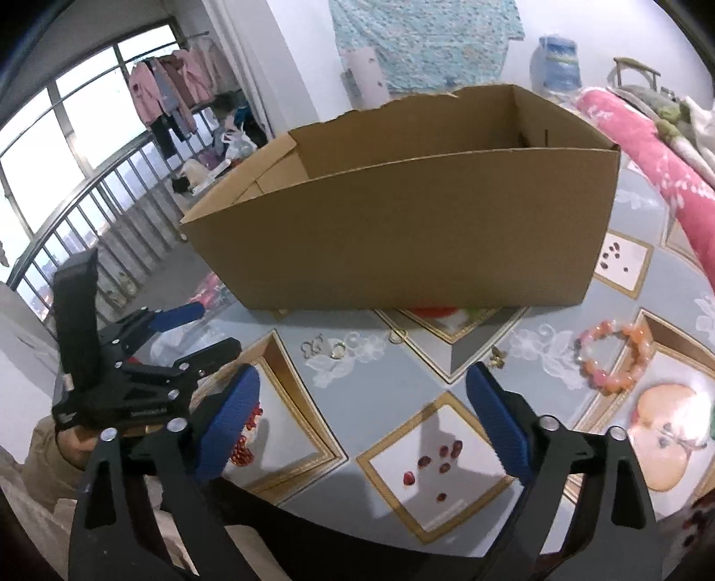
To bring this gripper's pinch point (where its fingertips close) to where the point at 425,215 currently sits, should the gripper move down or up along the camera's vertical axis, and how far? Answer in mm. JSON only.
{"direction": "up", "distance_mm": 76}

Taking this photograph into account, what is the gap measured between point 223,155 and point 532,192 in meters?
1.889

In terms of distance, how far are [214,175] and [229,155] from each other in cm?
17.3

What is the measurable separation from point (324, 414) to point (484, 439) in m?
0.101

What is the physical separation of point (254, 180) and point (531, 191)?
270 mm

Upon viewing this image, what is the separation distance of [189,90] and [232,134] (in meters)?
0.645

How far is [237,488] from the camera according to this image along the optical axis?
144 millimetres

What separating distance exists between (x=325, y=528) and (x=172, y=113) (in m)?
2.235

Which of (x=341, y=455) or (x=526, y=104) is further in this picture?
(x=526, y=104)

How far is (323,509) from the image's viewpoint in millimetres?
125

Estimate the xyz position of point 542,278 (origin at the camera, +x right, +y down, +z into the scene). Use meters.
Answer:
(0.108, -0.010, 0.143)

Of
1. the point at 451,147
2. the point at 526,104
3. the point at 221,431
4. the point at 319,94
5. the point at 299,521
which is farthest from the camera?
the point at 319,94

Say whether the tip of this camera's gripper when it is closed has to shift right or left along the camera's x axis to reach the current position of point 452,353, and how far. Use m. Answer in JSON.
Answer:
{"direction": "right", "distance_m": 0.055}

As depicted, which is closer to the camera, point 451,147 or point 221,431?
point 221,431

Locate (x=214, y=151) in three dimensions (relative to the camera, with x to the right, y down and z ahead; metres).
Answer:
(-1.154, -1.093, 1.660)

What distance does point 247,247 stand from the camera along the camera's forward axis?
0.185m

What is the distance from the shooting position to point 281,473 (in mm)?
147

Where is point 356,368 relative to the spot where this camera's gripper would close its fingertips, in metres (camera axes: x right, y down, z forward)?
(-0.007, 0.014, 0.055)

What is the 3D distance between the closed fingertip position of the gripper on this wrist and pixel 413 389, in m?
0.048

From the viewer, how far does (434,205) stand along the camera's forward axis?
4.92 inches

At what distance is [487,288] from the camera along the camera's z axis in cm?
16.3

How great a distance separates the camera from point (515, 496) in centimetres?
9.6

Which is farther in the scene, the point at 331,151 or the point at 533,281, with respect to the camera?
the point at 331,151

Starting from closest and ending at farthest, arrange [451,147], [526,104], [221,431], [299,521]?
[221,431], [299,521], [526,104], [451,147]

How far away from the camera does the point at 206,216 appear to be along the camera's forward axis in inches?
6.59

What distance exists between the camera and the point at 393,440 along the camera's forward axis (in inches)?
5.61

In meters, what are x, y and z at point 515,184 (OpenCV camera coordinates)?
(0.067, -0.049, 0.103)
